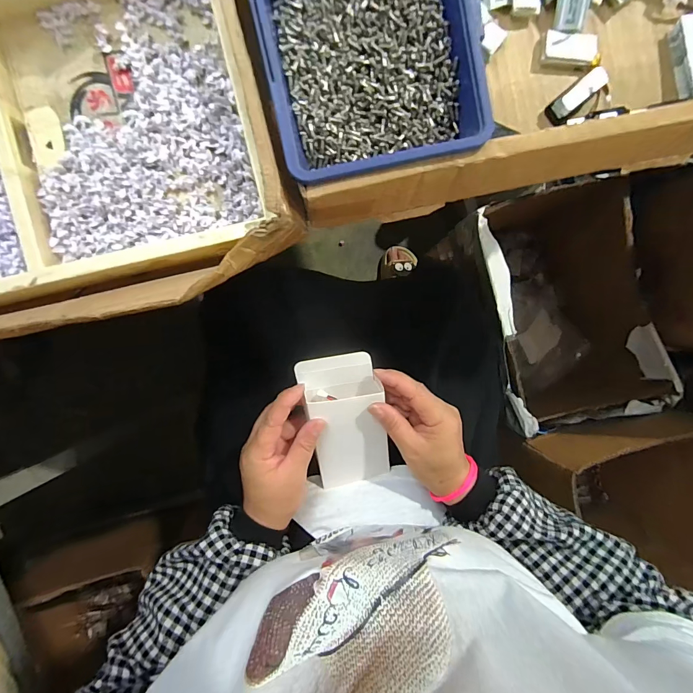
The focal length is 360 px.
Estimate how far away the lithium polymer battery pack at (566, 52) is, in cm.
25.8
